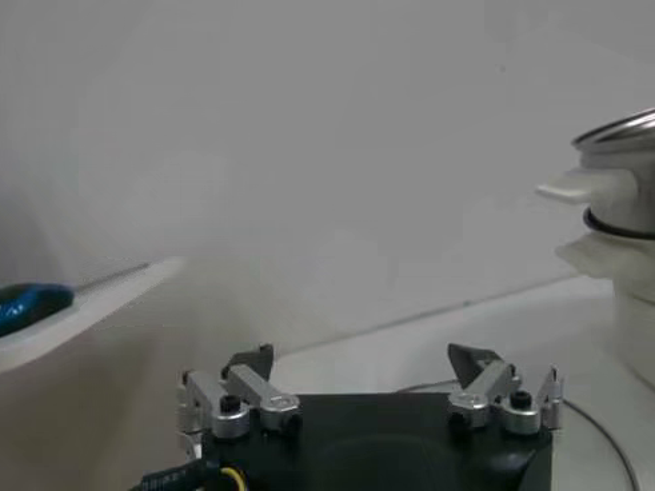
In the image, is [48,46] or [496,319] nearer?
[496,319]

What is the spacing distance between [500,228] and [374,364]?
0.280 metres

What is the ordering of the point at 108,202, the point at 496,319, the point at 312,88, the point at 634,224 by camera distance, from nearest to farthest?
the point at 634,224 < the point at 496,319 < the point at 312,88 < the point at 108,202

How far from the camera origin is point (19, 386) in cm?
78.6

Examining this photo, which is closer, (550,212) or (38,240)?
(550,212)

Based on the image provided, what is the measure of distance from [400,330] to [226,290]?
0.933 ft

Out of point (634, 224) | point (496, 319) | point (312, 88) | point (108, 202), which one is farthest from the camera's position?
point (108, 202)

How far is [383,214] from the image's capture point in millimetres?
663

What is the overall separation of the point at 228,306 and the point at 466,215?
400mm

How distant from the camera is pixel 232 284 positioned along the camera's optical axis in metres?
0.707

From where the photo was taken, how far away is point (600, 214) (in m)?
0.358

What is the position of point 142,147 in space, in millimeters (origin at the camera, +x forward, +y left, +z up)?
(675, 283, 149)

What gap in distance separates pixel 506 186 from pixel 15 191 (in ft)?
2.511

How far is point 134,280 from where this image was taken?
50.7 centimetres

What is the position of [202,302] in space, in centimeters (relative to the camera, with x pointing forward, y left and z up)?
(71.8, 20.4, -9.2)

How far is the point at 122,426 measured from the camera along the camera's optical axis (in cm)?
78.4

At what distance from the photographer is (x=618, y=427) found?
0.339 meters

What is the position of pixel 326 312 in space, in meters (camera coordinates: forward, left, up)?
(0.702, 0.002, -0.108)

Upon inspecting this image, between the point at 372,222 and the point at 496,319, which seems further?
the point at 372,222

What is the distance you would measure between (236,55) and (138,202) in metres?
0.271

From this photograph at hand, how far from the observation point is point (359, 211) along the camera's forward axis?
26.20 inches

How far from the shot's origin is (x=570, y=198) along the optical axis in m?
0.321

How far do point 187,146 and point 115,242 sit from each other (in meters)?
0.198
